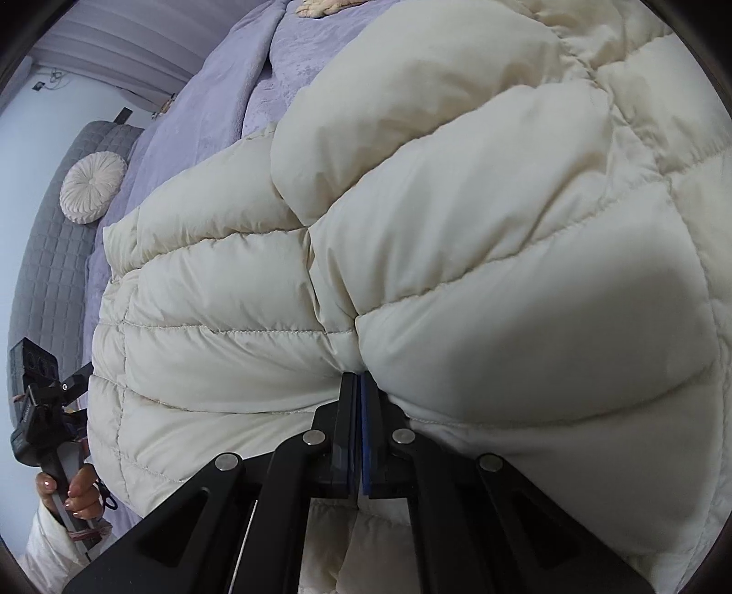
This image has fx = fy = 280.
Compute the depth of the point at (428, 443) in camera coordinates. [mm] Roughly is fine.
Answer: 75
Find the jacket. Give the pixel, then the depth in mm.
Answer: (458, 229), 67 millimeters
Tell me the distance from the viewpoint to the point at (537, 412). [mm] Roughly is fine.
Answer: 66
